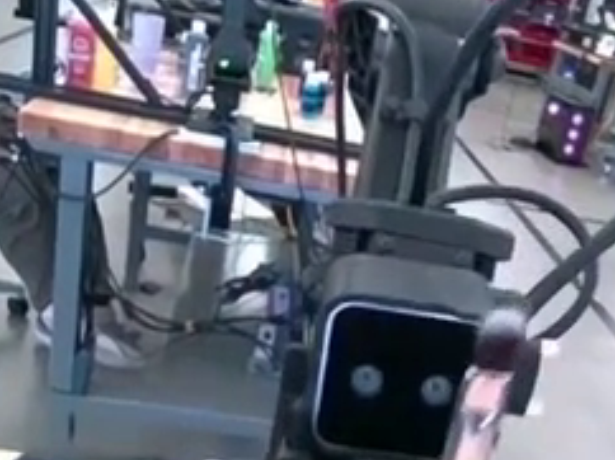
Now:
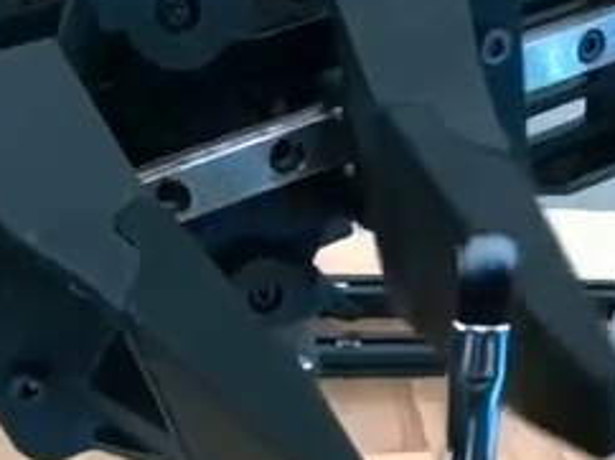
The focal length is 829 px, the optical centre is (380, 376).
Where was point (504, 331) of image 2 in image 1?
moved
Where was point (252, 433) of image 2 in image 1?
moved
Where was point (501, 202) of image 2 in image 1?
moved
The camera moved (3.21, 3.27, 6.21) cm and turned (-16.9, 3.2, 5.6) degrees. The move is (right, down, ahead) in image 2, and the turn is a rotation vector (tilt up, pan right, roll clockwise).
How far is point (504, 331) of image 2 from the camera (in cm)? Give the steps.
Match in image 1: it moved, so can't triangulate
Depth by eye ≈ 8.5 cm
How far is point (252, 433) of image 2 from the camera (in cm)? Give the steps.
Match in image 1: it moved, so can't triangulate
Depth by eye ≈ 8.3 cm
